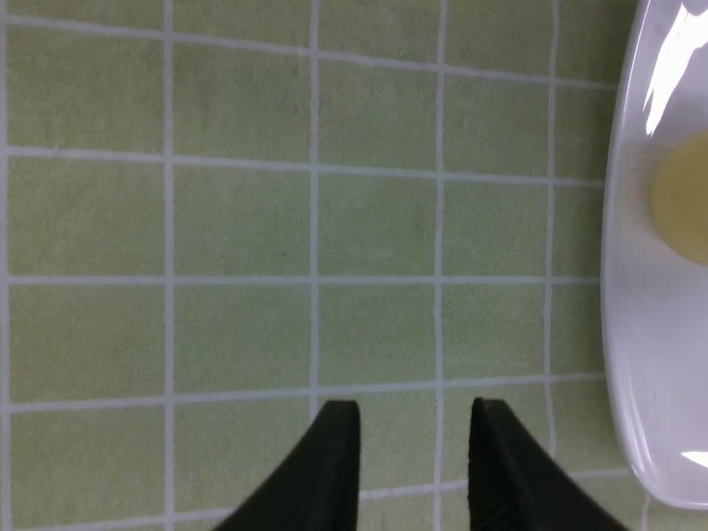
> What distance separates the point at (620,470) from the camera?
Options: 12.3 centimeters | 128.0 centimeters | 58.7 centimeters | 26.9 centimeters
26.9 centimeters
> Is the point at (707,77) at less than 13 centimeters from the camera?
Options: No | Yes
No
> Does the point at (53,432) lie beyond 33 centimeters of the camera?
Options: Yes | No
No
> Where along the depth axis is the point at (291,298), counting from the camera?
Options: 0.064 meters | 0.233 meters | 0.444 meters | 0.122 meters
0.233 meters
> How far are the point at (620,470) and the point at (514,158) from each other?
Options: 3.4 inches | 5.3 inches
5.3 inches
